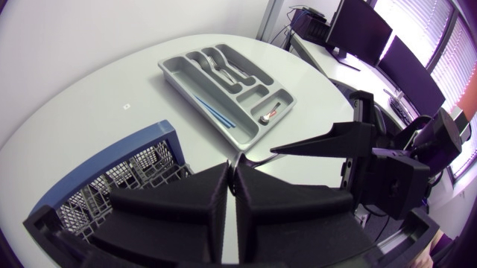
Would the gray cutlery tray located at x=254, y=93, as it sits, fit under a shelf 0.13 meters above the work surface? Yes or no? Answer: yes
